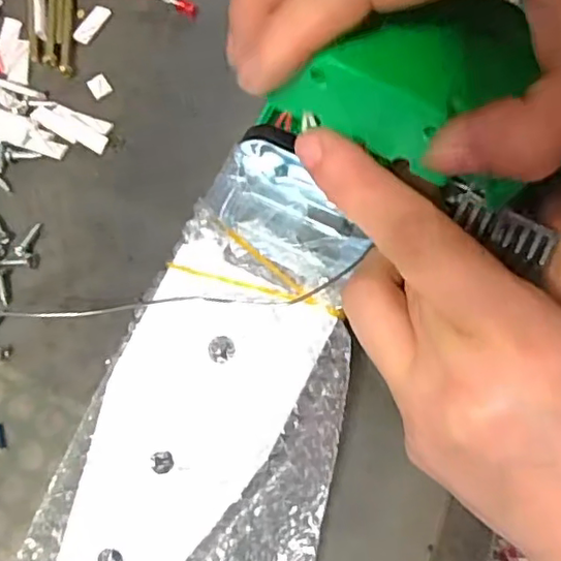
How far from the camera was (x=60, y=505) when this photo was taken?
0.649 ft

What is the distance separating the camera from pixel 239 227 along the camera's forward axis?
0.21 m

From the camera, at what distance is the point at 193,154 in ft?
0.83

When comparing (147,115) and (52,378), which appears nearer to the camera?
(52,378)

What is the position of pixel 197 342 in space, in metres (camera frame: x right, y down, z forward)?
(-0.027, 0.021, 0.203)

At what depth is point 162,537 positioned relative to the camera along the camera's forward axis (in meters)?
0.19

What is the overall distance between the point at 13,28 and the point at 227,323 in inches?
6.70

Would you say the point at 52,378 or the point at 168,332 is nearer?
the point at 168,332

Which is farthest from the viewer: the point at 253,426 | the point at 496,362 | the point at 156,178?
the point at 156,178

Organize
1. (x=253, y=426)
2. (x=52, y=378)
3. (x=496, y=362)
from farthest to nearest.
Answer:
(x=52, y=378) > (x=253, y=426) > (x=496, y=362)

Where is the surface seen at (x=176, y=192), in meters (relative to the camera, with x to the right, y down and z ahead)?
(-0.041, -0.034, 0.248)

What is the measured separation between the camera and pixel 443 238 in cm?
16.1

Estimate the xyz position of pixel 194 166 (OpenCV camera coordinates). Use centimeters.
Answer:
(-3.4, -4.5, 25.3)

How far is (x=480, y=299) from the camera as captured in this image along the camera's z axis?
0.16 meters

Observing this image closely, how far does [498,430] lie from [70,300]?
0.16 m

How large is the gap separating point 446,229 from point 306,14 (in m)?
0.06

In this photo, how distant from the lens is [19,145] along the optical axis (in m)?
0.25

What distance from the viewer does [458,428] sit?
16.0 centimetres

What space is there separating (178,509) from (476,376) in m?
0.10

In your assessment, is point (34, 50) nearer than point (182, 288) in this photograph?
No

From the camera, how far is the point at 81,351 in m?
0.23

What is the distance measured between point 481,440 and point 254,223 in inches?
3.96

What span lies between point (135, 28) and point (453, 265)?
18.6 cm
